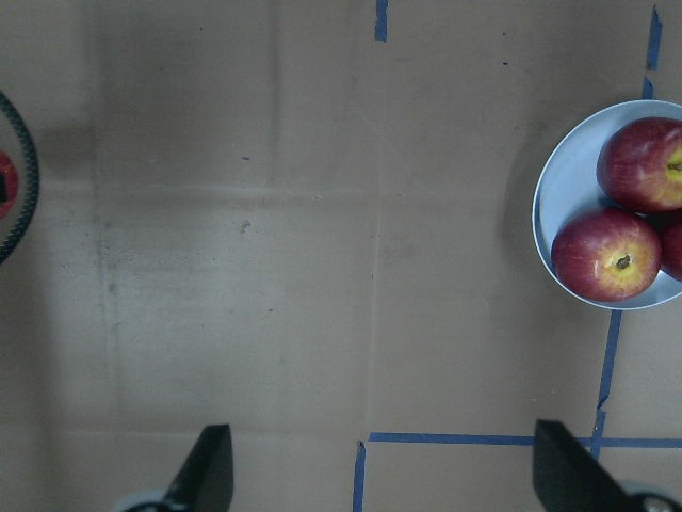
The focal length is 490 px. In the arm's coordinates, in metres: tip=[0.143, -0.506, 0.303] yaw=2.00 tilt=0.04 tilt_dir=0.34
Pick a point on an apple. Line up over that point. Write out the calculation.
Apple: at (607, 250)
Where the gripper would land: (358, 274)
Offset right in the picture ≈ 0.195 m
Offset up in the picture ≈ 0.028 m
Picture right, in the arm's axes = (cos(yaw), sin(yaw)) = (cos(2.00), sin(2.00)) = (-0.416, 0.909)
Picture up, in the arm's axes = (-sin(yaw), cos(yaw)) = (-0.909, -0.416)
Move = offset right × picture right + offset up × picture up = 0.195 × (-0.416, 0.909) + 0.028 × (-0.909, -0.416) = (-0.107, 0.166) m
New position = tip + move = (0.143, -0.506) + (-0.107, 0.166) = (0.036, -0.340) m
Distance to move = √((-0.107)² + 0.166²) = 0.197 m
Lined up before the move (within 0.02 m)? 0.197 ≥ 0.02, so no
